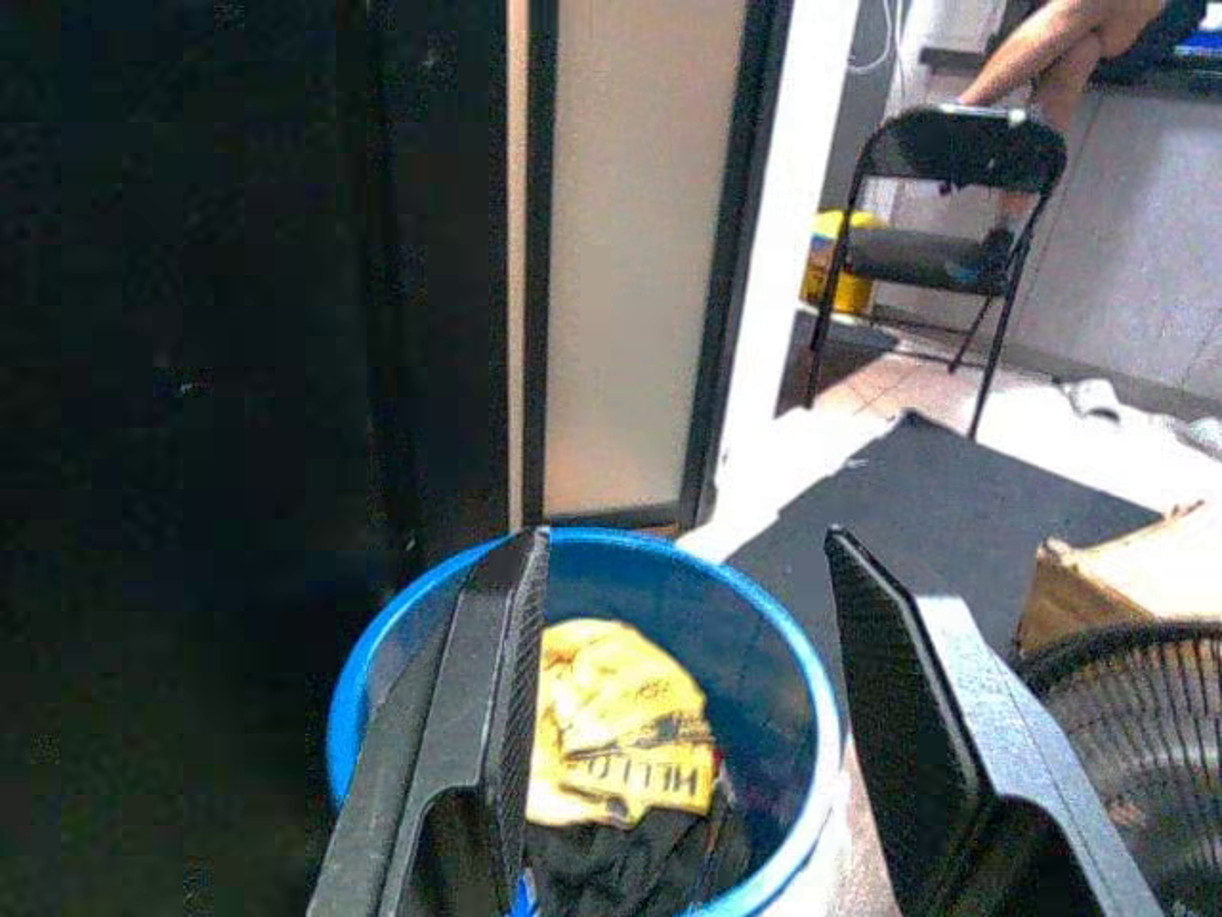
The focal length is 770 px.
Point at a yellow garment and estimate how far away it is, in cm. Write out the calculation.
Pixel: (621, 730)
Endpoints: (617, 826), (636, 630)
Span in the image = √((636 - 617)² + (826 - 630)²) = 197 px
Physical span ≈ 14.3 cm
Distance = focal length · physical span / span in the image = 770 · 14.3 / 197 = 55.9 cm
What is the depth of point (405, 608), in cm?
52.3
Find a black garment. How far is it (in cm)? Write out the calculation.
Pixel: (652, 870)
Endpoints: (537, 881), (748, 845)
Span in the image = √((748 - 537)² + (881 - 845)²) = 214 px
Physical span ≈ 14.6 cm
Distance = focal length · physical span / span in the image = 770 · 14.6 / 214 = 52.5 cm
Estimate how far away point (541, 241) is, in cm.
109.9
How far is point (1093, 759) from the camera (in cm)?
45.0
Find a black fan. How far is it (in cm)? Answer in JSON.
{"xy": [1131, 692], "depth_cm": 44.1}
